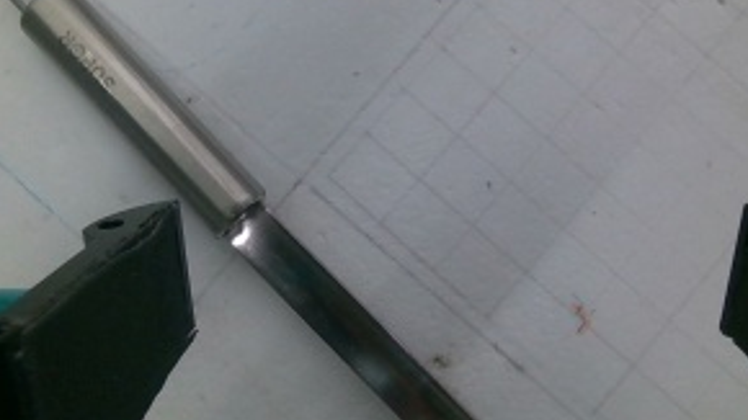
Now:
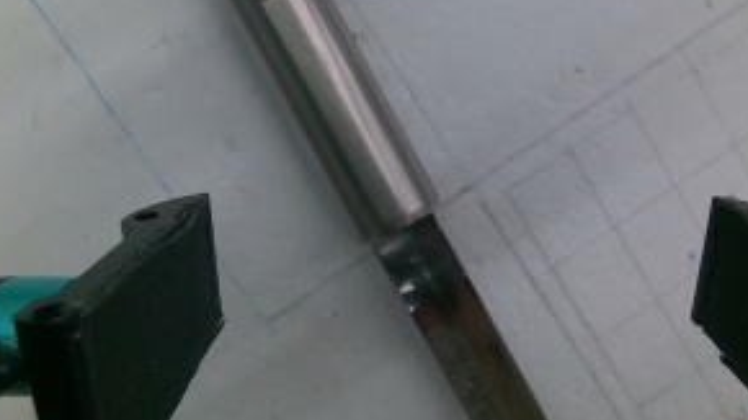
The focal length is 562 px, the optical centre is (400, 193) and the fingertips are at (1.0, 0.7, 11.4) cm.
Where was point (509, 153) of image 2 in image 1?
[322, 148]
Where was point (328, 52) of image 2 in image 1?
[160, 112]
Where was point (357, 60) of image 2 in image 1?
[184, 112]
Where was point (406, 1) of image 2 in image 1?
[219, 64]
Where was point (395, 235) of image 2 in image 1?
[236, 223]
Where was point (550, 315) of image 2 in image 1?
[391, 260]
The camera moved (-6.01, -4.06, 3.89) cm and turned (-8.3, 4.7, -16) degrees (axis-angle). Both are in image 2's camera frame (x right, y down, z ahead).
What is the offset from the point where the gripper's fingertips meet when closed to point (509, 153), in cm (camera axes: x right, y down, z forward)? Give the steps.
Match in image 1: (322, 148)
Lens distortion: small
Without the rotation = (322, 148) rotated by (8.3, -4.7, 16) degrees = (300, 37)
Shift in x = 300 − 509 = -209 px
Pixels from centre = 300 − 400 = -100 px
Depth = (focal length × move right − pixels from centre × move ahead) / shift = (562 × (-6.01) − (-100) × 3.89) / (-209) = (-3377.62 − (-389)) / (-209) = -2988.62 / (-209) = 14.3 cm
Right of the camera = (x − centre x) × depth / focal length = (509 − 400) × 14.3 / 562 = 2.8 cm
Down from the camera = (y − centre y) × depth / focal length = (153 − 193) × 14.3 / 562 = -1.0 cm
Offset = (right, down, depth) − fingertips = (2.8, -1.0, 14.3) − (1.0, 0.7, 11.4) = (1.8, -1.7, 2.9) cm
If I closed now, would that point be between the fingertips? no
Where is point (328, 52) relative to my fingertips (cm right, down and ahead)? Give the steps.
Match in image 1: (160, 112)
Lens distortion: small
Without the rotation = (160, 112) rotated by (8.3, -4.7, 16) degrees = (139, -53)
Shift in x = 139 − 328 = -189 px
Pixels from centre = 139 − 400 = -261 px
Depth = (focal length × move right − pixels from centre × move ahead) / shift = (562 × (-6.01) − (-261) × 3.89) / (-189) = (-3377.62 − (-1015.29)) / (-189) = -2362.33 / (-189) = 12.5 cm
Right of the camera = (x − centre x) × depth / focal length = (328 − 400) × 12.5 / 562 = -1.6 cm
Down from the camera = (y − centre y) × depth / focal length = (52 − 193) × 12.5 / 562 = -3.1 cm
Offset = (right, down, depth) − fingertips = (-1.6, -3.1, 12.5) − (1.0, 0.7, 11.4) = (-2.6, -3.8, 1.1) cm
If I closed now, would that point be between the fingertips? no
